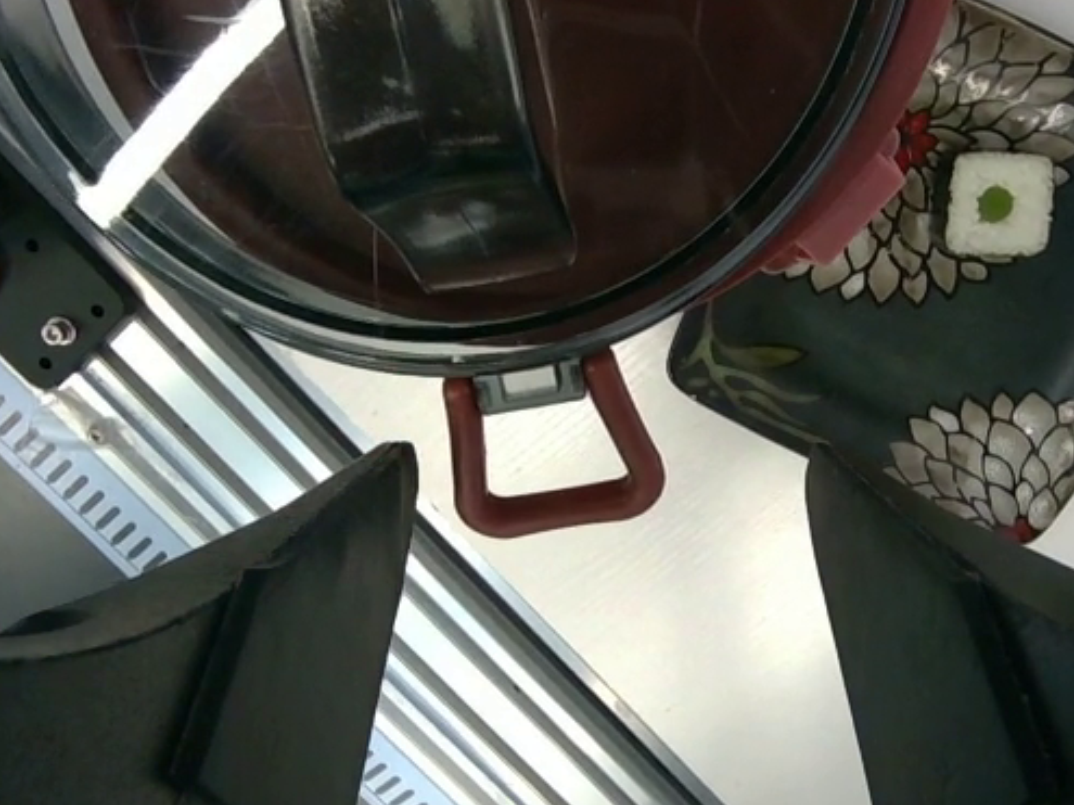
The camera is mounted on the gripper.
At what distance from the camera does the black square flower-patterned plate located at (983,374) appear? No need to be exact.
The black square flower-patterned plate located at (983,374) sits 38 cm from the camera.
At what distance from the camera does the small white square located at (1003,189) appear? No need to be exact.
The small white square located at (1003,189) sits 33 cm from the camera.
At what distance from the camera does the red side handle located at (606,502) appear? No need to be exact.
The red side handle located at (606,502) sits 15 cm from the camera.
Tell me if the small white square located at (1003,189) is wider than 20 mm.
Yep
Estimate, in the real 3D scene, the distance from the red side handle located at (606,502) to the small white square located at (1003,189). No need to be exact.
The distance from the red side handle located at (606,502) to the small white square located at (1003,189) is 25 cm.
